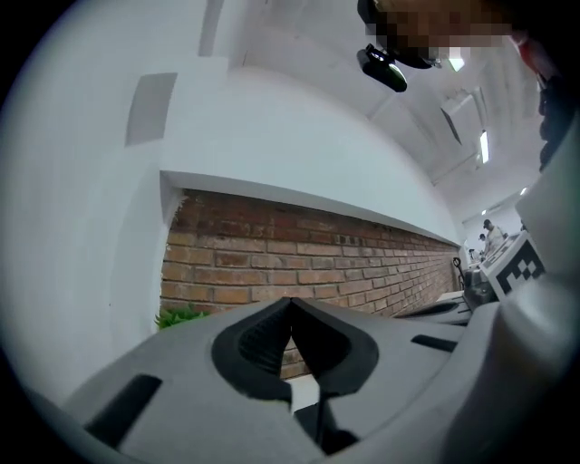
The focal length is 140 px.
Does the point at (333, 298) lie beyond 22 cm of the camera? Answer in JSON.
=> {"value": true}
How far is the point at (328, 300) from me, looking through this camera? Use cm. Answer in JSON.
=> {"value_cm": 51}
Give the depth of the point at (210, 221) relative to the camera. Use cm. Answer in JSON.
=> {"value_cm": 46}
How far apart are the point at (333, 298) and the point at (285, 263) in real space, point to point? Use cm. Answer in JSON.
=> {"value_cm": 25}
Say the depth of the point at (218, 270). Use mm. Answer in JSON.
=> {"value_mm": 412}
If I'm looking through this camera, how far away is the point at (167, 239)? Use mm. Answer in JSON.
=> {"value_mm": 376}
